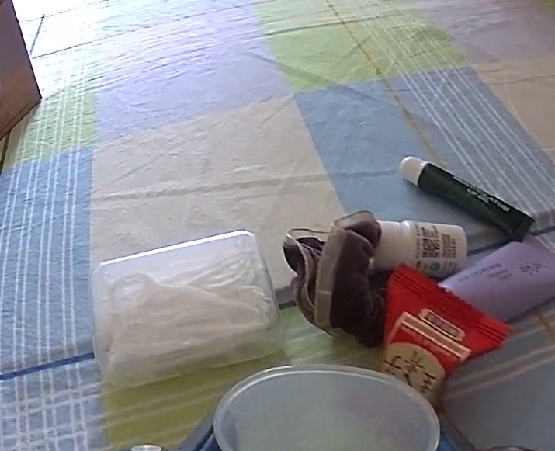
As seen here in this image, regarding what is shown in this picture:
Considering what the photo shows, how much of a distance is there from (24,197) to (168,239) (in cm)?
11.2

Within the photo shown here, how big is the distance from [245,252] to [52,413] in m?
0.12

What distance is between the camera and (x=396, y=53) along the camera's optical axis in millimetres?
435

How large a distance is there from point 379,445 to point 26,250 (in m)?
0.25

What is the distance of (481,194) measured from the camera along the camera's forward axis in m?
0.30

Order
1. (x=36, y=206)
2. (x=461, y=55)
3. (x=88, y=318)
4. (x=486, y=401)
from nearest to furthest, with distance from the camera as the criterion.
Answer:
(x=486, y=401)
(x=88, y=318)
(x=36, y=206)
(x=461, y=55)

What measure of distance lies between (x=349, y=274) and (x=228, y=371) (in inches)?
2.78

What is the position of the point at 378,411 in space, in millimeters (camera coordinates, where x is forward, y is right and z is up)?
(136, 25, -46)

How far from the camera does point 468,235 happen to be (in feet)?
0.97

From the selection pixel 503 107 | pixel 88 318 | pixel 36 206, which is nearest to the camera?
pixel 88 318

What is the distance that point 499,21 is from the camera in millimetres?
476

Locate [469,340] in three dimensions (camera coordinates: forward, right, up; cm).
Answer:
(20.0, 7.0, -4.1)

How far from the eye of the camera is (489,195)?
0.30 meters

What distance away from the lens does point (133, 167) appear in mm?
357

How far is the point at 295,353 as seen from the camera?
0.841 ft

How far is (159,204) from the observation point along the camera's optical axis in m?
0.33

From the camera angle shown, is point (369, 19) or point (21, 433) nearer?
point (21, 433)

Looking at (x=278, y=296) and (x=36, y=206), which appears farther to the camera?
(x=36, y=206)

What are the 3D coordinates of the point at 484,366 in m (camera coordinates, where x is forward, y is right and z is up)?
(0.242, 0.093, -0.062)

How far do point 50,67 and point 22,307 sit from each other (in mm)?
262

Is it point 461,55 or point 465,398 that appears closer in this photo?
point 465,398

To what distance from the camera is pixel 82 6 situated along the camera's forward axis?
55.6 cm

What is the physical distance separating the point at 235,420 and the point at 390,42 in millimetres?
389
